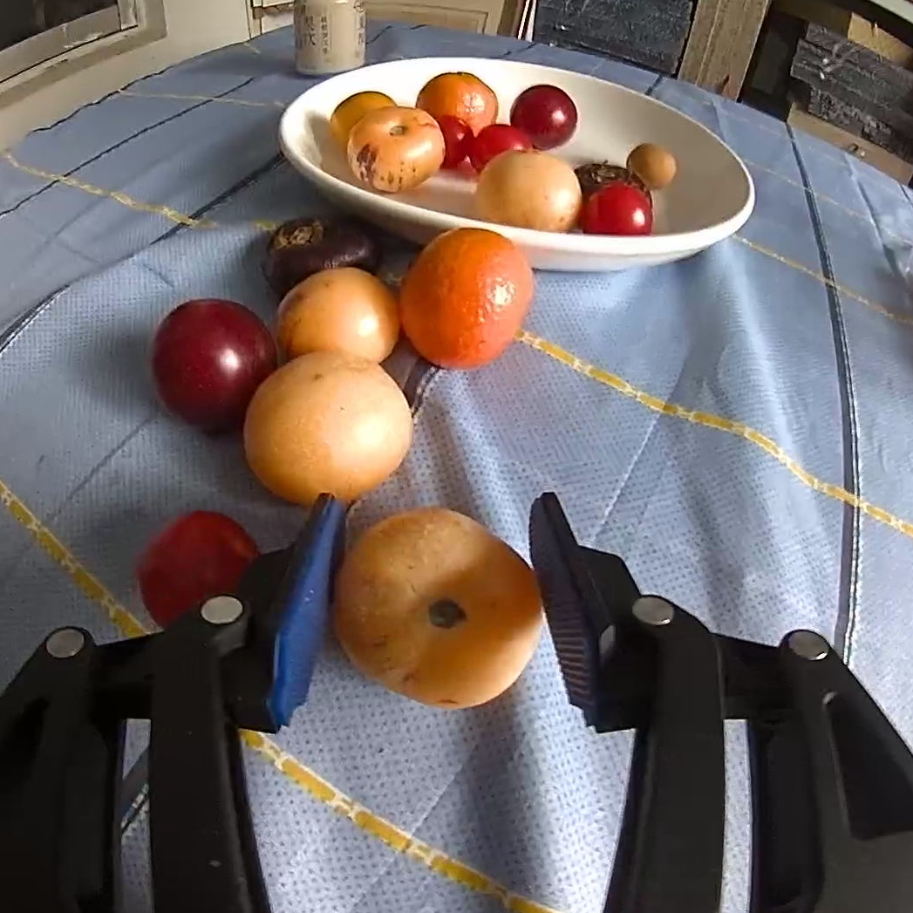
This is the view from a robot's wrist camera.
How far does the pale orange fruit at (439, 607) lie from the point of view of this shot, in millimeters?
Somewhere near 99 millimeters.

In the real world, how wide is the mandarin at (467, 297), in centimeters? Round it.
Somewhere near 4 centimeters.

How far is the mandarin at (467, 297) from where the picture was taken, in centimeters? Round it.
The depth is 16 centimeters.

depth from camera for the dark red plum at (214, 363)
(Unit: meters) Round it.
The depth is 0.14 meters.

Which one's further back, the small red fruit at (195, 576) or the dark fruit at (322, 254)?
The dark fruit is the more distant one.

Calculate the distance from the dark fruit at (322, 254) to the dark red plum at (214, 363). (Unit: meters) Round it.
I get 0.07 meters.

